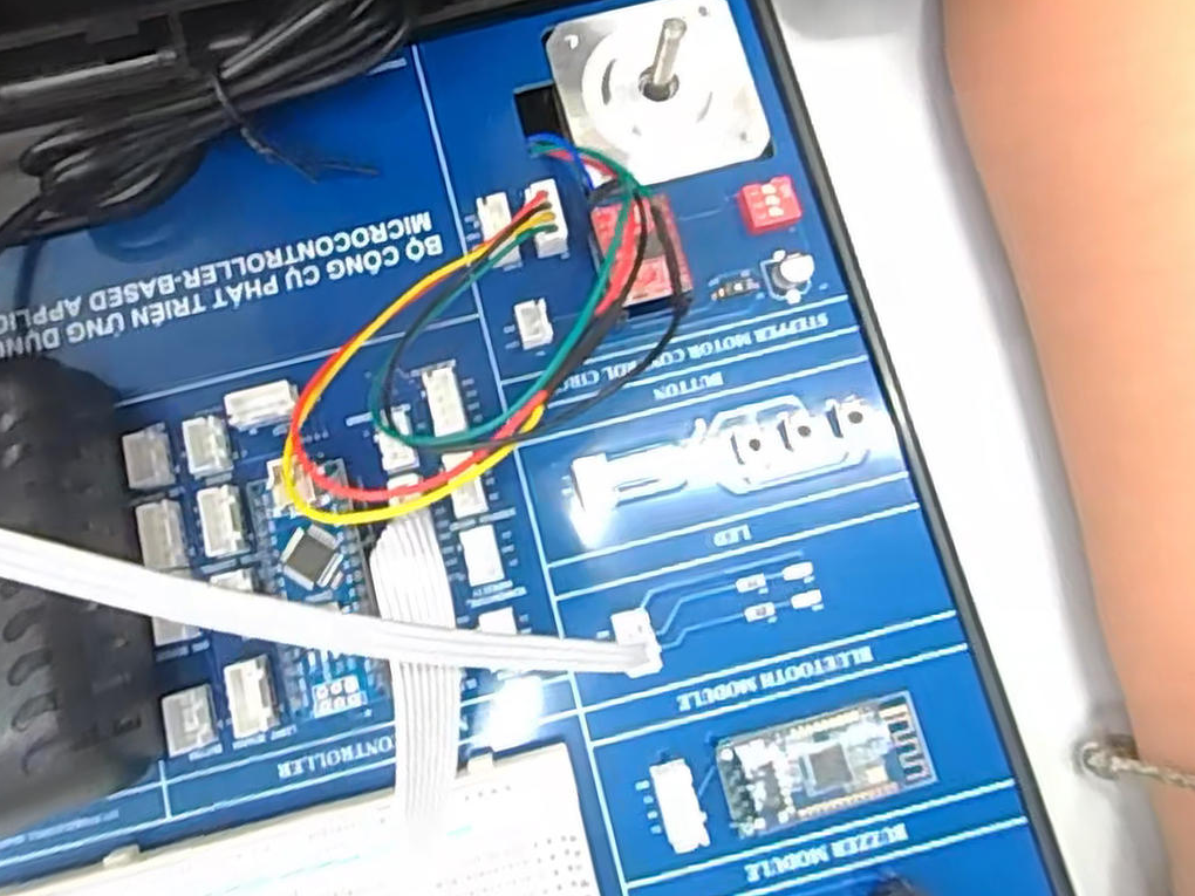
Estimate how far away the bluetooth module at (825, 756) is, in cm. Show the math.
Edges: (724, 794), (924, 735)
True span: about 3.8 cm
Apparent span = sqrt((924 - 724)^2 + (794 - 735)^2) = 209 px
Focal length: about 900 px
Distance from the camera = focal length * true span / apparent span = 900 * 3.8 / 209 = 16.4 cm
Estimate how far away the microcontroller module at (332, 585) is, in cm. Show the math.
Edges: (275, 457), (313, 720)
True span: about 5.1 cm
Apparent span = sqrt((313 - 275)^2 + (720 - 457)^2) = 266 px
Distance from the camera = focal length * true span / apparent span = 900 * 5.1 / 266 = 17.3 cm
